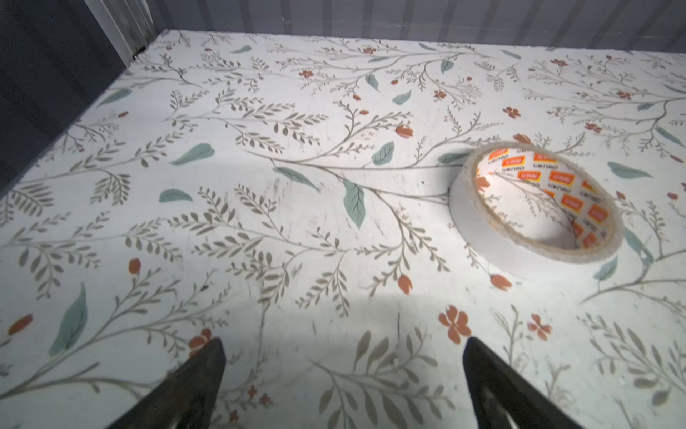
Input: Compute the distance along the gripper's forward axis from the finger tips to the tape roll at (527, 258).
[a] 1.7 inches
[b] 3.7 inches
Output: a
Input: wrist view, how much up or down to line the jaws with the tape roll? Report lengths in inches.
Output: 0.4 inches up
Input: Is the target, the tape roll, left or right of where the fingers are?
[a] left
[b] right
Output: b
